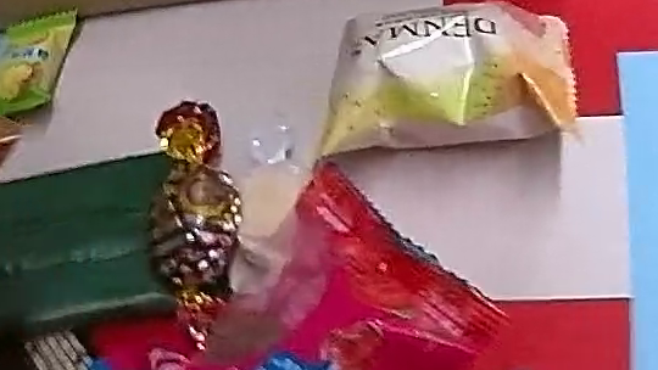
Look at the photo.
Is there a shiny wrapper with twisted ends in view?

Yes, there is.

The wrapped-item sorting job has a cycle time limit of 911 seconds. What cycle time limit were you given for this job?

The cycle time limit is 911 seconds.

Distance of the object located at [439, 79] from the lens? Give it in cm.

16.2 centimeters.

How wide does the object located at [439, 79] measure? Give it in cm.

3.2 centimeters.

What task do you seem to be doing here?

I seem to be picking up or sorting small wrapped items, though no grasp is visible.

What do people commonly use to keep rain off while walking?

An umbrella

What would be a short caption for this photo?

Assorted wrapped treats on a table

